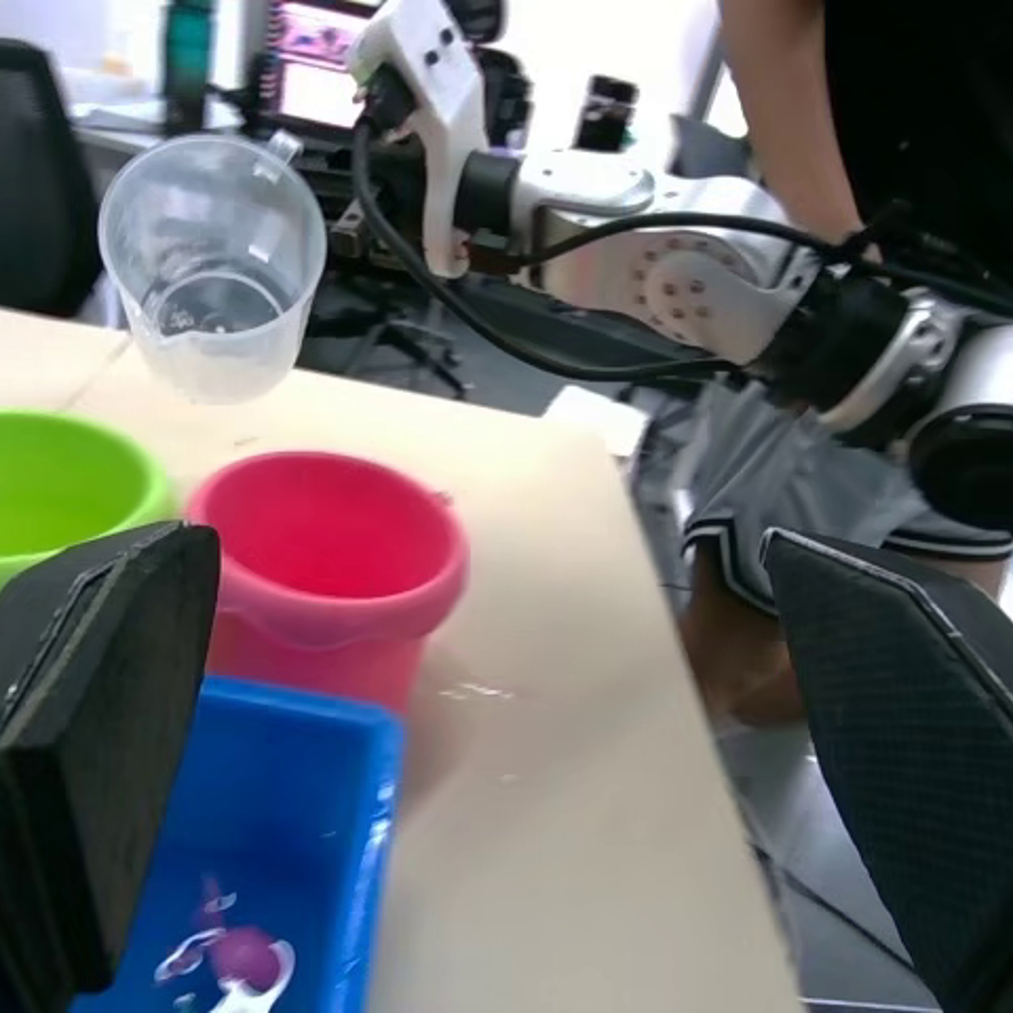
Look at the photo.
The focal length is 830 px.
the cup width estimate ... 93 mm
